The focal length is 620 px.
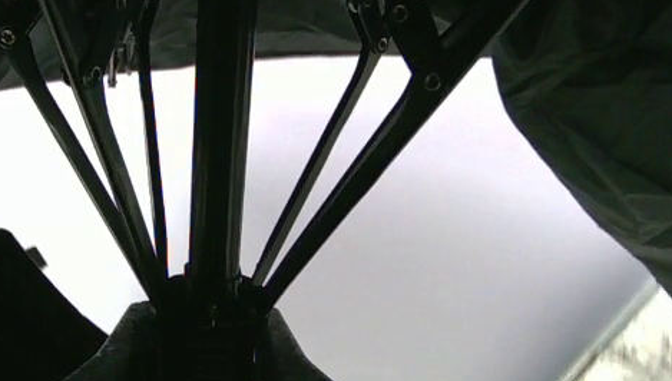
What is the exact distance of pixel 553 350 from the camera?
71.8cm

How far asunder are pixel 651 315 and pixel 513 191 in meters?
0.178

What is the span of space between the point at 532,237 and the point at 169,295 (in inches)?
24.32

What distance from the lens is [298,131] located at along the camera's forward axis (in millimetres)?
612

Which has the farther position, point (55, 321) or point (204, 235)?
point (55, 321)

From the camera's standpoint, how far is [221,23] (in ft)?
0.363

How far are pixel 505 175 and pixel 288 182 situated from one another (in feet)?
0.742

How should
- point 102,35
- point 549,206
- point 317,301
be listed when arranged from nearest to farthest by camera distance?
point 102,35
point 317,301
point 549,206

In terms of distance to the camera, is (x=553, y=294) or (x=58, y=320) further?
(x=553, y=294)

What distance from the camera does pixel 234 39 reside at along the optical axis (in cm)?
11.2

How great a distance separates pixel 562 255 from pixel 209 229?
25.36 inches

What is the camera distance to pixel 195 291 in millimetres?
124

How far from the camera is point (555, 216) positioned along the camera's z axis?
69.7cm

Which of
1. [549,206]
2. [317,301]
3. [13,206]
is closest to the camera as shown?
[13,206]

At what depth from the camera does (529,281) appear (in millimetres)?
700

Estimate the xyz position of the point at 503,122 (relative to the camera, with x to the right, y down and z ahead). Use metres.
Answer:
(0.165, -0.067, 0.667)

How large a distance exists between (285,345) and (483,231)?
59.0 cm

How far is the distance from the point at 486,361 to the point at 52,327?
603 mm

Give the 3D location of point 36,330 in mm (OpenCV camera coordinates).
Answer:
(-86, 40, 166)

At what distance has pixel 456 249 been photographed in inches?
26.50

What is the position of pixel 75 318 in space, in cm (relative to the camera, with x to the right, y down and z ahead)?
(-7.8, 3.8, 17.5)

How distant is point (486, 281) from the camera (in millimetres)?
687

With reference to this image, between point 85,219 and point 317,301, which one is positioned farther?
point 317,301
